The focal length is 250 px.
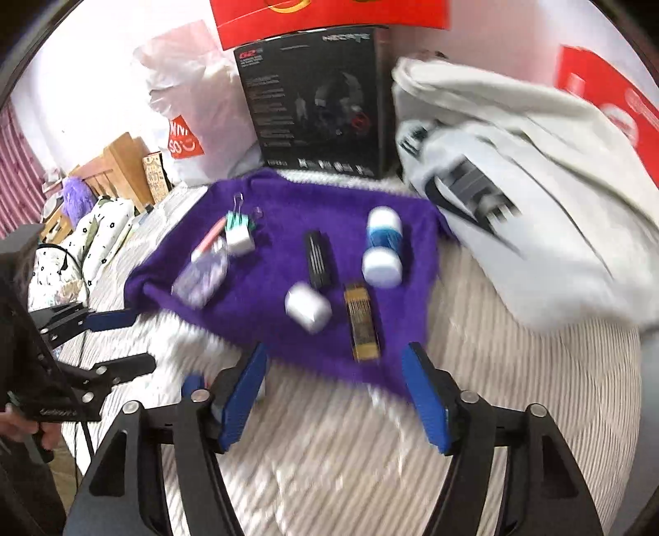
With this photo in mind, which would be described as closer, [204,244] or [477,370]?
[477,370]

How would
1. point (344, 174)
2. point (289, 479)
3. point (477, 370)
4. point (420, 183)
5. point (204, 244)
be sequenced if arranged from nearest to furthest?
point (289, 479) → point (477, 370) → point (420, 183) → point (204, 244) → point (344, 174)

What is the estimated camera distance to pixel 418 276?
0.224 m

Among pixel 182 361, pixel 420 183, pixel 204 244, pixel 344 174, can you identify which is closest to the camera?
pixel 182 361

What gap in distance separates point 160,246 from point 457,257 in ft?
1.256

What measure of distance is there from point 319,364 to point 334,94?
12.48 inches

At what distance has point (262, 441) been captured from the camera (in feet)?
0.588

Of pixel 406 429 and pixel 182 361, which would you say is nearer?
pixel 406 429

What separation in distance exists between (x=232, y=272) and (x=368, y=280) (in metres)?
0.160

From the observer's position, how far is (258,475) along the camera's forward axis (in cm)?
16.0

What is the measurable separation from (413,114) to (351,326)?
264mm

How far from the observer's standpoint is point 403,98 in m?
0.229

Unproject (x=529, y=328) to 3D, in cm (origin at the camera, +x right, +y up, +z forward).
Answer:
(20.0, -4.9, 20.0)

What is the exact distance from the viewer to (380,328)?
0.731ft

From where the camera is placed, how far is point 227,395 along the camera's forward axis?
0.074 metres

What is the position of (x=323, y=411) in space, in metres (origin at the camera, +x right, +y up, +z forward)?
(-0.009, -0.109, 0.192)

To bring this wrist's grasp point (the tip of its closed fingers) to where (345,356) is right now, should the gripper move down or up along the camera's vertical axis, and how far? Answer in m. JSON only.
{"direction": "down", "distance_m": 0.029}

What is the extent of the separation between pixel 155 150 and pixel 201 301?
0.797m

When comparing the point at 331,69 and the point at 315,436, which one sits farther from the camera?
the point at 331,69

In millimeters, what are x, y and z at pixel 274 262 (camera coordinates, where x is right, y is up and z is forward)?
(-69, 21, 285)

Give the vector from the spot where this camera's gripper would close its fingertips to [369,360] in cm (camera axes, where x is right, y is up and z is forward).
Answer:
(2.8, -3.0, 7.3)

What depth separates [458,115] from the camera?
20.9 centimetres

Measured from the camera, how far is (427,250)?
234 mm

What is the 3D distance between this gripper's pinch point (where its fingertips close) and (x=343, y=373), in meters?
0.057

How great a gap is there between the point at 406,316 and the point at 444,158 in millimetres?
173

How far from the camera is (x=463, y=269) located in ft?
0.840

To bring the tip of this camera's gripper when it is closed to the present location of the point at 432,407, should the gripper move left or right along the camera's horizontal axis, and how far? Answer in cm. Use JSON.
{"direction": "right", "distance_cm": 3.3}
